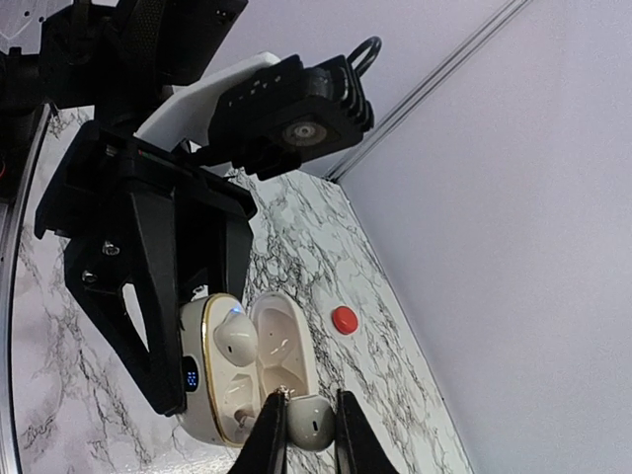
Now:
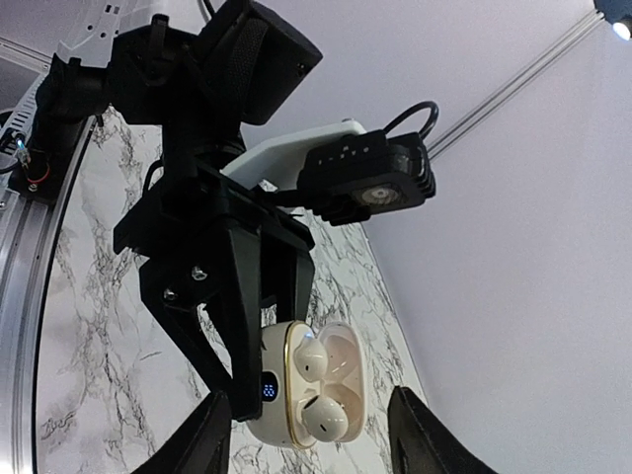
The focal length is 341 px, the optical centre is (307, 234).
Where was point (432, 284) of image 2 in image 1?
[419, 241]
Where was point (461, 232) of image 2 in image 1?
[444, 184]
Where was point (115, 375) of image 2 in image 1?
[91, 372]
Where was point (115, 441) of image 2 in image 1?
[99, 442]
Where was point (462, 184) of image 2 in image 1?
[441, 135]
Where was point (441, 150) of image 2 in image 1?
[416, 103]
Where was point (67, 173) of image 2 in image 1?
[25, 169]
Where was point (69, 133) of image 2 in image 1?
[21, 127]
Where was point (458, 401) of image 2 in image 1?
[459, 359]
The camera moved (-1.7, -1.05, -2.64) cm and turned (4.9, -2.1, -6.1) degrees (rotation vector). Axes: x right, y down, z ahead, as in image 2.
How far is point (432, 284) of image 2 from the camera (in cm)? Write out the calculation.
Same point in image 1: (419, 241)
Lens distortion: too large to triangulate
Estimated depth ≈ 76.9 cm
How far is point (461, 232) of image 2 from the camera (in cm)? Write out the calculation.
Same point in image 1: (444, 184)
Lens distortion: too large to triangulate
Estimated depth ≈ 75.3 cm
